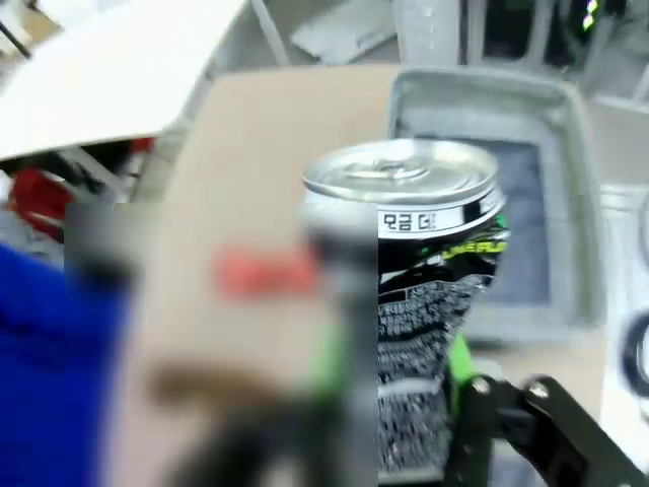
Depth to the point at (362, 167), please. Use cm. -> Somewhere near 10.1 centimeters.
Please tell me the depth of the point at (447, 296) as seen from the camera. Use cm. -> The depth is 9.7 centimeters.
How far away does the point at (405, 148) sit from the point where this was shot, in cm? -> Maybe 10.8 centimeters.
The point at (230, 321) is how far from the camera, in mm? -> It's about 414 millimeters away.
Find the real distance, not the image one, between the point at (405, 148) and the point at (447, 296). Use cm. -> I'd say 4.6 centimeters.
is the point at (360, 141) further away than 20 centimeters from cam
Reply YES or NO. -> YES.
